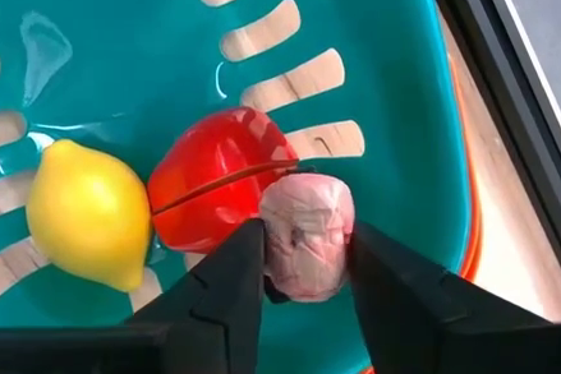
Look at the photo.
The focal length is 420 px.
After a 2 in push forward along its pointing axis, is the end effector still shy of the red pepper?
No.
How far is the yellow lemon laterally from where the fingertips are, in inches? A rough figure will do.
Left by 3 in.
I'm aiming for the red pepper: left or right from here?
Left.
